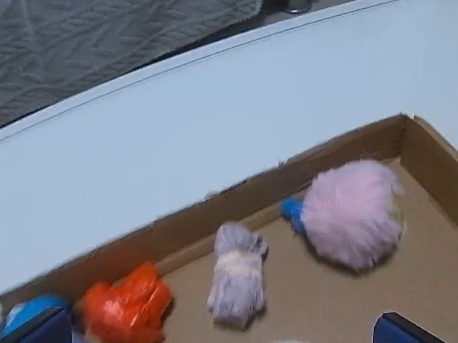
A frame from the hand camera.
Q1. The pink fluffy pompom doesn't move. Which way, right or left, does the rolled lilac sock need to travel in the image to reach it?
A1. Right.

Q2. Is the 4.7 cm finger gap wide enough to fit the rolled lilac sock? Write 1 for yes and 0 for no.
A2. 1

